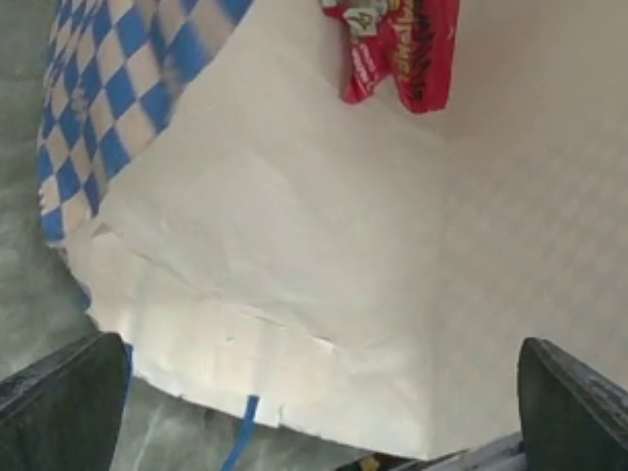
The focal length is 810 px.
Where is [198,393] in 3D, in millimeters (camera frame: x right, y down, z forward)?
(-56, 78, 397)

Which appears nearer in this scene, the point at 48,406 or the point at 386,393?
the point at 48,406

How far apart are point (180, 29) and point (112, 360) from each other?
0.373 feet

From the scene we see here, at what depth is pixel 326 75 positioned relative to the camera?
0.473 metres

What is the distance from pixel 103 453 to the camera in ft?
0.459

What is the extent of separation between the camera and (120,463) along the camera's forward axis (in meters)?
0.373

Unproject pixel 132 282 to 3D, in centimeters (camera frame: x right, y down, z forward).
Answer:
(-8.5, 2.2, 38.3)

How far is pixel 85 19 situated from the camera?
28.3 centimetres

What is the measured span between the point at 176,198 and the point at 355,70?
0.146 meters

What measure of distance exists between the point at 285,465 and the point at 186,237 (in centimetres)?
13.8

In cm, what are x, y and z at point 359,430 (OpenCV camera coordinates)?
(2.6, 11.2, 45.9)

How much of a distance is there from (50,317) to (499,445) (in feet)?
1.091

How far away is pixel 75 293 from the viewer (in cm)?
36.6

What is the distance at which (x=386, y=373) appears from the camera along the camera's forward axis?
1.562ft

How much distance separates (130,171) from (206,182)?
0.041 meters

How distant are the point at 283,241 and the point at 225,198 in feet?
0.134

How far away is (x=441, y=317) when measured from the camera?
48.5 cm

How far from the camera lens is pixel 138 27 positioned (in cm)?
24.7

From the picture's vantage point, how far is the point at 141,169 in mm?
384
